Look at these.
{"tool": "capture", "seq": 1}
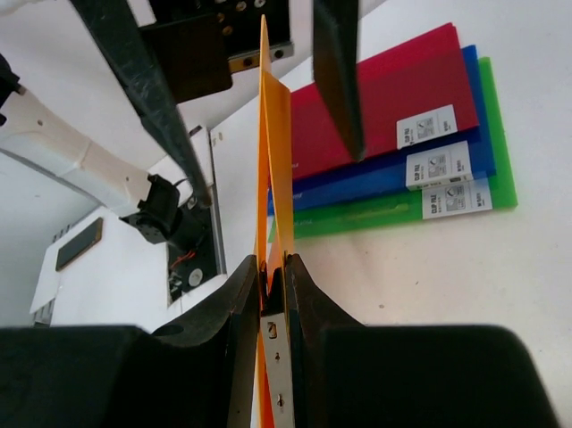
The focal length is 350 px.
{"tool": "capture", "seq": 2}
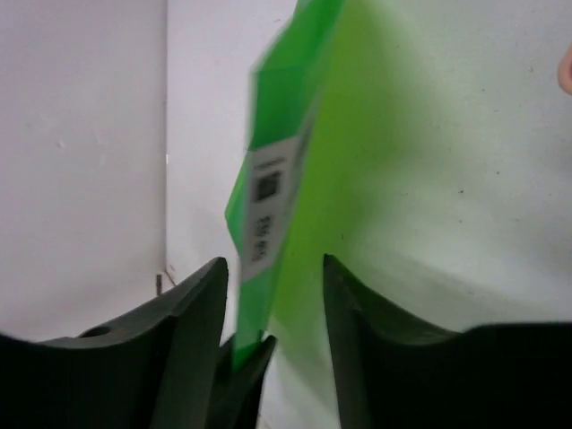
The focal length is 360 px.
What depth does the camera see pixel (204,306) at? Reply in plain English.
107 mm.

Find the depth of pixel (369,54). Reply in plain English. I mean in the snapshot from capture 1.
610 mm or so.

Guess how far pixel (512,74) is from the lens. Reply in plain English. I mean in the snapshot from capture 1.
438 mm from the camera.

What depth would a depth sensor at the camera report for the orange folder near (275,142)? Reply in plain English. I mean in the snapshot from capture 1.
Somewhere near 156 mm.

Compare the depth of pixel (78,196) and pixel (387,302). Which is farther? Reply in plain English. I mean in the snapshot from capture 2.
Farther: pixel (78,196)

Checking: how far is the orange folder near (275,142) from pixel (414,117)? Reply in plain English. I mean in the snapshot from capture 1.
About 364 mm.

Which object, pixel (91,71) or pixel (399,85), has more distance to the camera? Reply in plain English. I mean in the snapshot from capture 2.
Probably pixel (91,71).

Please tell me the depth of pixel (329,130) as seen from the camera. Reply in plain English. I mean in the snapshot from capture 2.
Close to 272 mm.

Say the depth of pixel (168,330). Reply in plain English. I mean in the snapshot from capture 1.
72 mm.

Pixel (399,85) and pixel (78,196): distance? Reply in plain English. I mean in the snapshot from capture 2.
Approximately 627 mm.

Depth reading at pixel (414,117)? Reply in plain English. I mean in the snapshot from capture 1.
The camera is 461 mm from pixel (414,117).

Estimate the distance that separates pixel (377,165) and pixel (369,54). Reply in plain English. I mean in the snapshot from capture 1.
That's roughly 260 mm.

